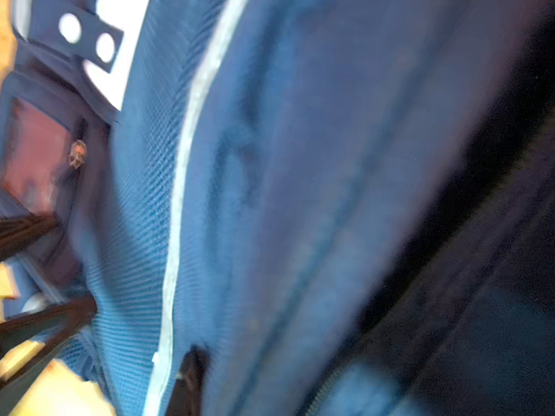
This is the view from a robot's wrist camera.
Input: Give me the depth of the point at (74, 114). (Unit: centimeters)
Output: 19.7
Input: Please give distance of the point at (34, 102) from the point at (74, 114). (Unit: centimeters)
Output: 6.4
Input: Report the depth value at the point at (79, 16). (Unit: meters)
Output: 0.176
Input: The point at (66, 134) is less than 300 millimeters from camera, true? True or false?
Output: true
